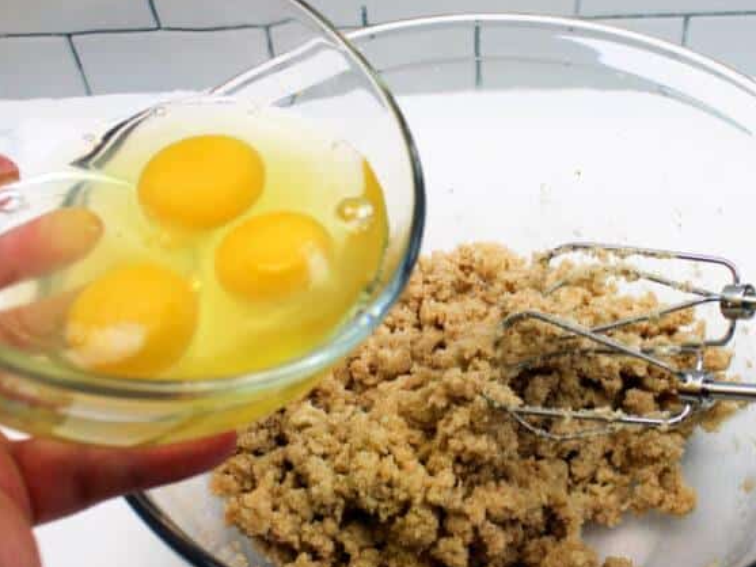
the raw egg near [130, 322] width: 3.9 cm.
camera-to-raw egg near [130, 322] distance: 51.5 cm.
farther item, the large glass mixing bowl near [616, 183] vs the brown sugar butter mixture near [459, 461]: The large glass mixing bowl.
